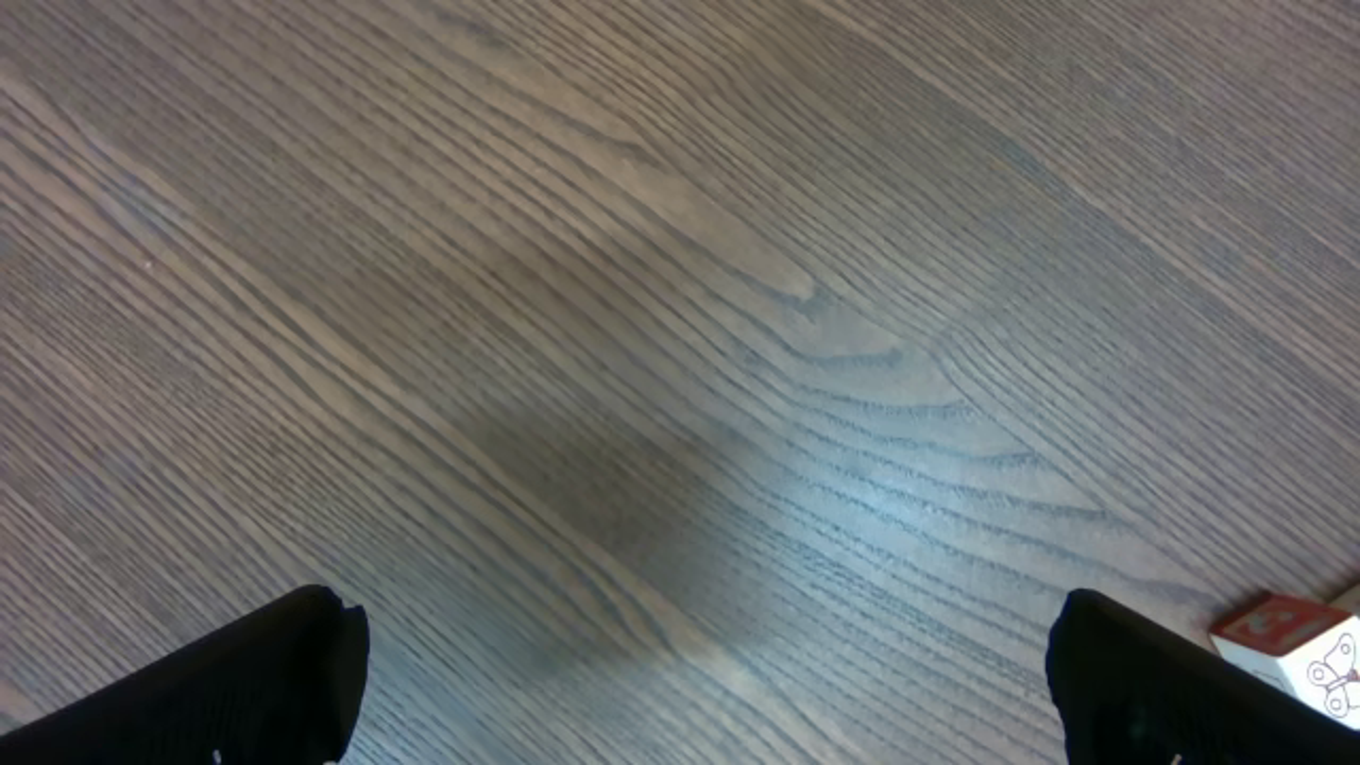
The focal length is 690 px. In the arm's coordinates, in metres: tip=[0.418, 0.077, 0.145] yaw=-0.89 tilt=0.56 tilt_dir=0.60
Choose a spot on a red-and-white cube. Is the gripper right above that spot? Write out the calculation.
Red-and-white cube: at (1286, 638)
Spot straight below the gripper: (658, 520)
Error right in the image ≈ 0.205 m
Error up in the image ≈ -0.035 m
Image right, in the arm's axes = (cos(yaw), sin(yaw)) = (cos(-0.89), sin(-0.89)) = (0.629, -0.777)
Image up, in the arm's axes = (-sin(yaw), cos(yaw)) = (0.777, 0.629)
Move = error right × image right + error up × image up = 0.205 × (0.629, -0.777) + (-0.035) × (0.777, 0.629) = (0.102, -0.181) m
Target = tip + move = (0.418, 0.077) + (0.102, -0.181) = (0.520, -0.104) m
Distance to move = √(0.102² + (-0.181)²) = 0.208 m
Lined up (within 0.02 m)? 0.208 ≥ 0.02, so no
